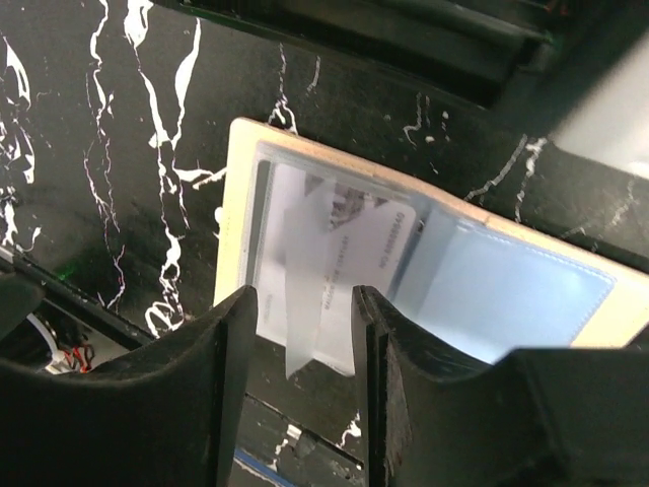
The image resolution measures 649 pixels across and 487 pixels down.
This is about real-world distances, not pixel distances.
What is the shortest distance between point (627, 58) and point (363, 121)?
3.41 inches

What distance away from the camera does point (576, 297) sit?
0.13 metres

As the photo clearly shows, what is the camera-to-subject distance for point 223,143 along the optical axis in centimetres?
16.8

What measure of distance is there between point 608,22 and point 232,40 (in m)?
0.12

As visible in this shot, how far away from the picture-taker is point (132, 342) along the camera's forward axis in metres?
0.28

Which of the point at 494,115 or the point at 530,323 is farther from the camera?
the point at 530,323

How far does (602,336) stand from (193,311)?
7.74 inches

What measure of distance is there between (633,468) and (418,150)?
0.12 meters

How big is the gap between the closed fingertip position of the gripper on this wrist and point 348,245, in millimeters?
25

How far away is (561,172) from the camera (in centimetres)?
12.4

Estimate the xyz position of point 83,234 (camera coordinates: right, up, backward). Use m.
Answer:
(-0.146, 0.007, -0.239)

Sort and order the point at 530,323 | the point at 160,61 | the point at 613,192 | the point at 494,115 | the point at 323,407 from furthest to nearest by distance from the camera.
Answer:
the point at 323,407, the point at 160,61, the point at 530,323, the point at 613,192, the point at 494,115

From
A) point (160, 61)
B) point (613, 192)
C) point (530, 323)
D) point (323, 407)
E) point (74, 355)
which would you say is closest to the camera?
point (613, 192)

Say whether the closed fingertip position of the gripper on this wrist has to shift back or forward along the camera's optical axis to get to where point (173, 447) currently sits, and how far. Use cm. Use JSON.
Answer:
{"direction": "back", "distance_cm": 8.1}

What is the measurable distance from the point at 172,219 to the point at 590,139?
7.03 inches

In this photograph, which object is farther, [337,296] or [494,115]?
[337,296]

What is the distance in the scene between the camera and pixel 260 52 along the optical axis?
0.14 metres

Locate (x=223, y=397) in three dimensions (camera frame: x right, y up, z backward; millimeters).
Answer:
(-26, -39, -103)

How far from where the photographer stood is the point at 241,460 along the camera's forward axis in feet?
0.95

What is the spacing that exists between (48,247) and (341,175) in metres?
0.22

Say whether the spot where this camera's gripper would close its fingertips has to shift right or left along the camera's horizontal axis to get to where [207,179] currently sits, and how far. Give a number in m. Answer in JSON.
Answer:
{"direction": "left", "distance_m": 0.045}

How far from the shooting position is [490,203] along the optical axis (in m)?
0.14

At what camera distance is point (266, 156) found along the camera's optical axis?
0.15 m

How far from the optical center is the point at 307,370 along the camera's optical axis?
0.704 ft

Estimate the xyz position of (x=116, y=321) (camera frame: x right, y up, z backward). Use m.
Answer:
(-0.143, -0.050, -0.271)

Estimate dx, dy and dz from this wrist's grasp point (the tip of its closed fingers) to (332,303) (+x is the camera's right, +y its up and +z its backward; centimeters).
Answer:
(1.1, -0.7, -2.1)
